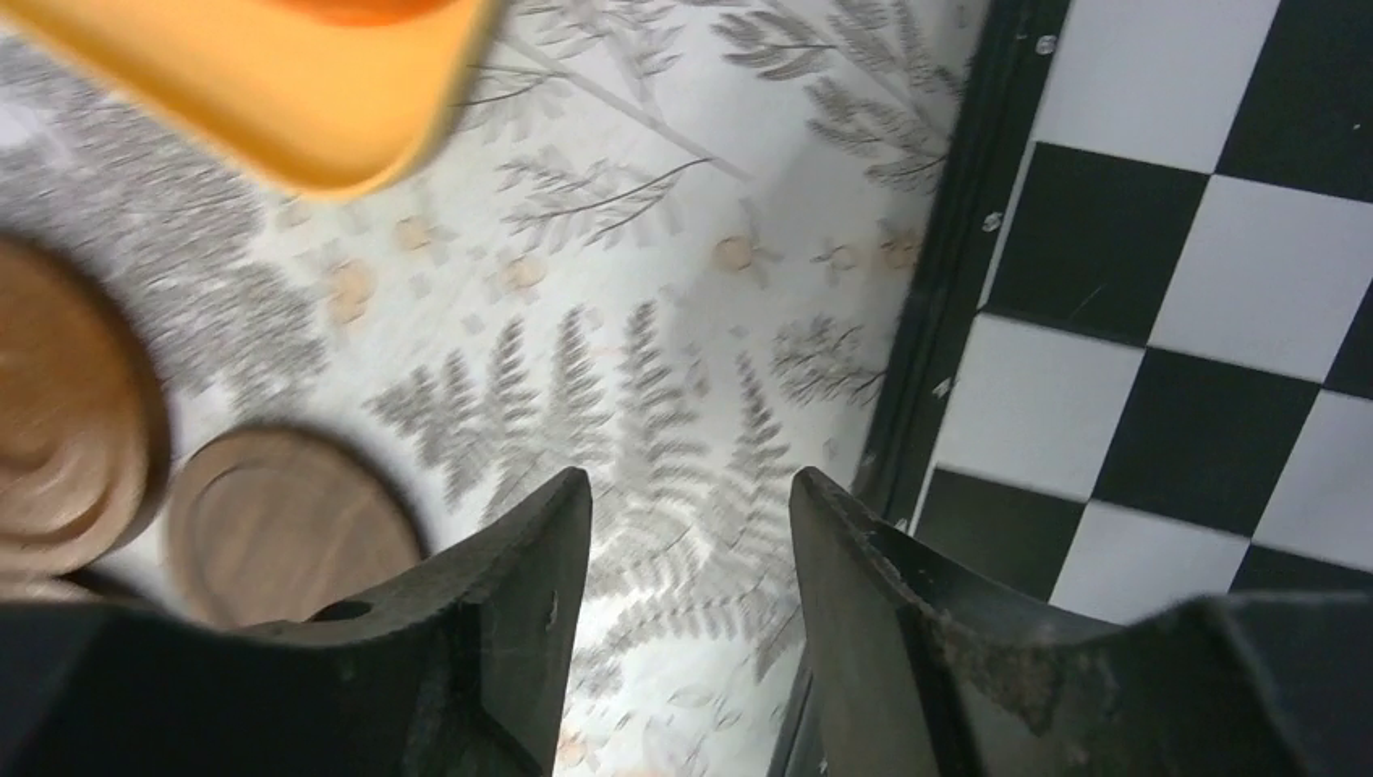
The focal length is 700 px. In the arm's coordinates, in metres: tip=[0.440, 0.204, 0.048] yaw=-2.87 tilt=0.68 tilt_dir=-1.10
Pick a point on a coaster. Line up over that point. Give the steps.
Coaster: at (289, 526)
Spot straight below the gripper: (716, 430)
Error right in the picture ≈ -0.131 m
Error up in the picture ≈ -0.034 m
Picture right, in the arm's axes = (cos(yaw), sin(yaw)) = (cos(-2.87), sin(-2.87)) = (-0.963, -0.268)
Picture up, in the arm's axes = (-sin(yaw), cos(yaw)) = (0.268, -0.963)
Move = error right × picture right + error up × picture up = -0.131 × (-0.963, -0.268) + (-0.034) × (0.268, -0.963) = (0.117, 0.068) m
New position = tip + move = (0.440, 0.204) + (0.117, 0.068) = (0.557, 0.272) m
Distance to move = √(0.117² + 0.068²) = 0.135 m
Lined up before moving (within 0.02 m)? 0.135 ≥ 0.02, so no
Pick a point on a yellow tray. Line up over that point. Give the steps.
Yellow tray: at (316, 97)
Spot straight below the gripper: (716, 430)
Error right in the picture ≈ -0.106 m
Error up in the picture ≈ 0.089 m
Picture right, in the arm's axes = (cos(yaw), sin(yaw)) = (cos(-2.87), sin(-2.87)) = (-0.963, -0.268)
Picture up, in the arm's axes = (-sin(yaw), cos(yaw)) = (0.268, -0.963)
Move = error right × picture right + error up × picture up = -0.106 × (-0.963, -0.268) + 0.089 × (0.268, -0.963) = (0.126, -0.057) m
New position = tip + move = (0.440, 0.204) + (0.126, -0.057) = (0.566, 0.147) m
Distance to move = √(0.126² + (-0.057)²) = 0.138 m
Lined up before moving (within 0.02 m)? 0.138 ≥ 0.02, so no
